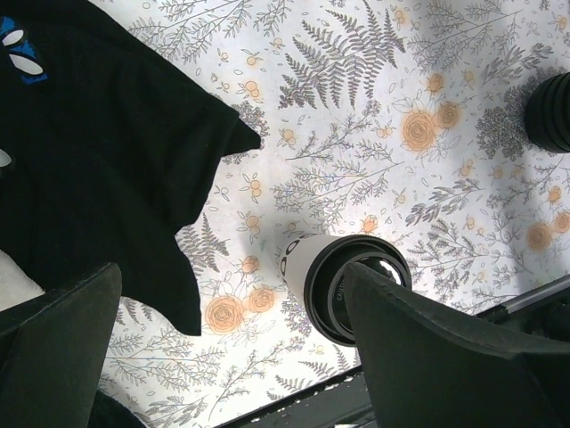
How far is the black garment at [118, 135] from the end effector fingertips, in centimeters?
21.6cm
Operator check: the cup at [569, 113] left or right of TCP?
right
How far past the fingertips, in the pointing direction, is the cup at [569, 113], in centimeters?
25.8cm
